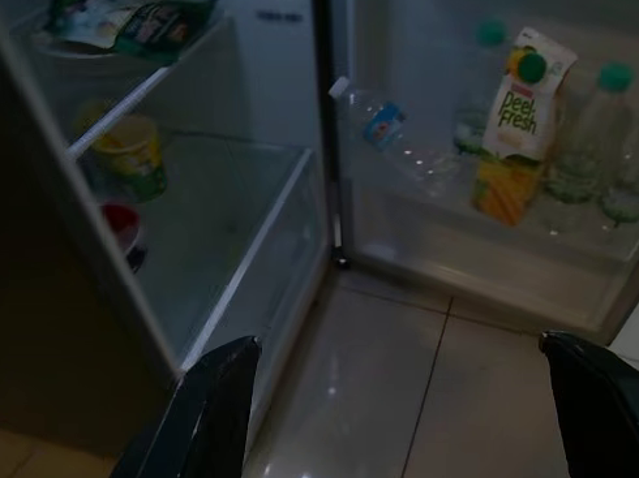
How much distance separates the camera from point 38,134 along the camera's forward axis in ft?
1.069

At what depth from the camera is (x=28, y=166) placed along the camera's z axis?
1.117 ft

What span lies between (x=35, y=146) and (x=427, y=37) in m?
0.469

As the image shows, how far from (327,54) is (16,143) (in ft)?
1.603

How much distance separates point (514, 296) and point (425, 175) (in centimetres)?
30.9

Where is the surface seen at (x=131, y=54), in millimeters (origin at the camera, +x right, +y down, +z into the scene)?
(-212, -210, 613)

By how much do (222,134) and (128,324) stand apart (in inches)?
18.93

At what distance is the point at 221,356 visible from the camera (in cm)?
9.5

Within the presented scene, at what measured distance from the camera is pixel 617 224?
1.967ft

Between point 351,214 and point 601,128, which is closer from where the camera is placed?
point 601,128

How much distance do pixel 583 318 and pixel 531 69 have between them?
18.34 inches

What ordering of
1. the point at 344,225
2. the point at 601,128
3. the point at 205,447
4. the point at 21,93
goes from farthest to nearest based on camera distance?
the point at 344,225 → the point at 601,128 → the point at 21,93 → the point at 205,447

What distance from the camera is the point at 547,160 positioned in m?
0.585

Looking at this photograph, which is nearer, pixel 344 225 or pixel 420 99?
pixel 420 99

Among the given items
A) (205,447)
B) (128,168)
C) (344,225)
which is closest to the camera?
(205,447)

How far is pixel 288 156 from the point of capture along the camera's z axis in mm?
862

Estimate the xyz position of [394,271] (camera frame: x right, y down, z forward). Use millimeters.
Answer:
(140, 59, 966)

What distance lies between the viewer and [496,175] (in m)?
0.625

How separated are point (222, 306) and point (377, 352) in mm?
388

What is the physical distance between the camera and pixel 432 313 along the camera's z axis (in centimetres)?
98.5

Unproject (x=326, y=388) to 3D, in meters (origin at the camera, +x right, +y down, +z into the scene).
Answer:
(0.013, 0.255, 0.886)

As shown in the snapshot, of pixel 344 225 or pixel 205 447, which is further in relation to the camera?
pixel 344 225

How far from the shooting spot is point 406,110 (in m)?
0.702
